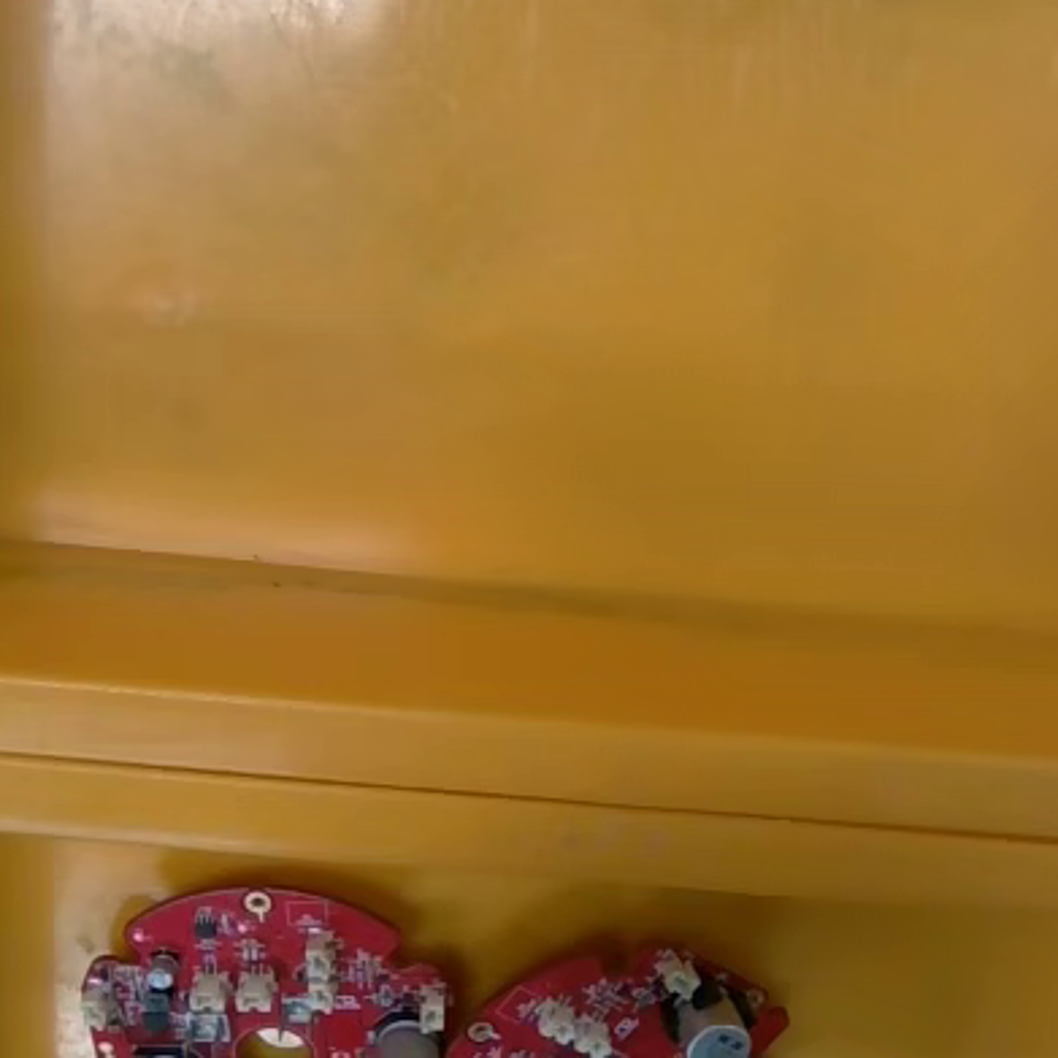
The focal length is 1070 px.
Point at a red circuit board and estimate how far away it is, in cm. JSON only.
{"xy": [193, 980], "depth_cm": 25.4}
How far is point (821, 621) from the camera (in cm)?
24.4
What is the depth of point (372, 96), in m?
0.212
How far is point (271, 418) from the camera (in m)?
0.231
